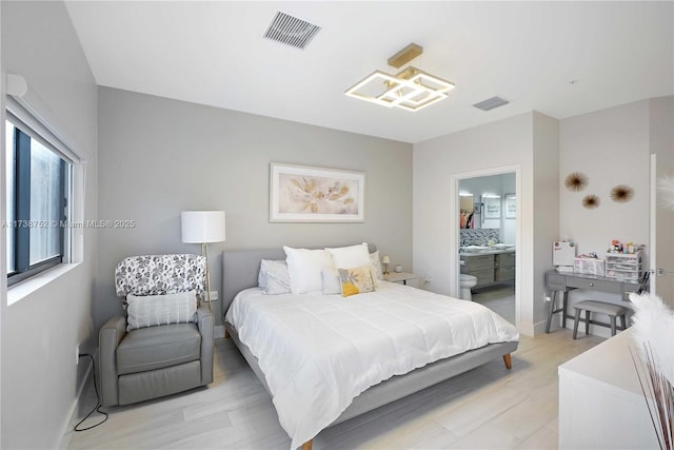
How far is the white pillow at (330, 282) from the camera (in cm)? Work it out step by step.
Edges: (331, 267), (331, 294)
Physical span ≈ 29.3 cm
Apparent span = 294 − 267 = 27 px
Focal length ≈ 310 px
Distance from the camera = focal length × physical span / apparent span = 310 × 29.3 / 27 = 336.4 cm
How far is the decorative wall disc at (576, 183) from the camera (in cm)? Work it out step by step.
Edges: (564, 182), (587, 182)
Physical span ≈ 29.0 cm
Apparent span = 587 − 564 = 23 px
Distance from the camera = focal length × physical span / apparent span = 310 × 29.0 / 23 = 390.9 cm
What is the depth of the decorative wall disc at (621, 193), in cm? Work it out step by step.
Edges: (610, 193), (633, 193)
Physical span ≈ 27.0 cm
Apparent span = 633 − 610 = 23 px
Distance from the camera = focal length × physical span / apparent span = 310 × 27.0 / 23 = 363.9 cm
